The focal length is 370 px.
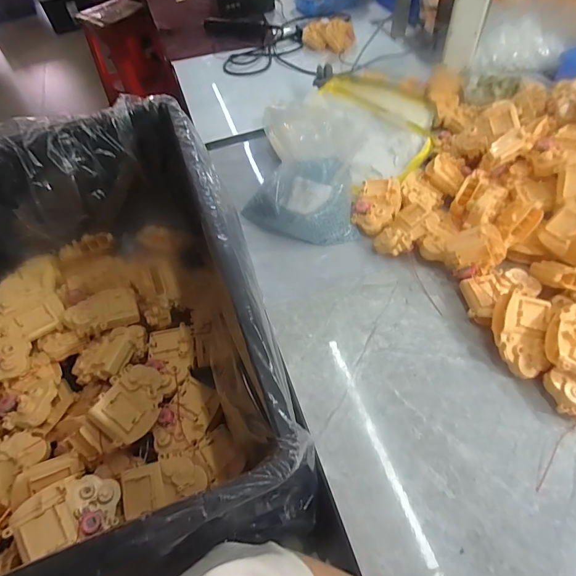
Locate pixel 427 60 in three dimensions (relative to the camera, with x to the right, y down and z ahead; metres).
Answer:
(0.377, -0.615, 0.961)

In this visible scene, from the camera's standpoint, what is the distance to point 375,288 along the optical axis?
0.557 meters

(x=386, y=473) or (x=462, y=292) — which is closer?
(x=386, y=473)

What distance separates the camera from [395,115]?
71.0 cm

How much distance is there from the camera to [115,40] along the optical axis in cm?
192.7

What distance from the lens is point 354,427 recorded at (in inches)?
18.08

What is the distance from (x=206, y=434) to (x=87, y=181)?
41.0 cm

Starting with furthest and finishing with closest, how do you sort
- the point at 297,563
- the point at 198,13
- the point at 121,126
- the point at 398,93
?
the point at 198,13
the point at 398,93
the point at 121,126
the point at 297,563

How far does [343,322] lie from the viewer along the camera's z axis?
533mm

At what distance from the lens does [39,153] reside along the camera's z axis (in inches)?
20.09

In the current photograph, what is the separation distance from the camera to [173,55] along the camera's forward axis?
992 millimetres

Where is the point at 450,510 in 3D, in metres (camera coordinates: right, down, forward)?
(0.173, 0.234, 0.411)

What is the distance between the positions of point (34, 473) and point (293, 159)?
52.0cm

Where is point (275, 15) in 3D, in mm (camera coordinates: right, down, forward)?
(-40, -860, 1118)

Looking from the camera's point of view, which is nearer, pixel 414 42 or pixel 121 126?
pixel 121 126

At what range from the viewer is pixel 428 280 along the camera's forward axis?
22.11 inches

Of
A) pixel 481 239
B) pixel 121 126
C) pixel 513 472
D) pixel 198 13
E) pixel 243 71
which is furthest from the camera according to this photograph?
pixel 198 13

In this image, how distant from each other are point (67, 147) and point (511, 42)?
3.104ft

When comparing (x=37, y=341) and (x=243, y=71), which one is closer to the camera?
(x=37, y=341)

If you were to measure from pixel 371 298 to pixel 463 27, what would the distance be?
1.905ft

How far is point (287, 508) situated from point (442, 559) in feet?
0.573

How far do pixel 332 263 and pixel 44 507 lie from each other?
0.456 m

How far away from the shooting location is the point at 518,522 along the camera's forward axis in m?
0.402
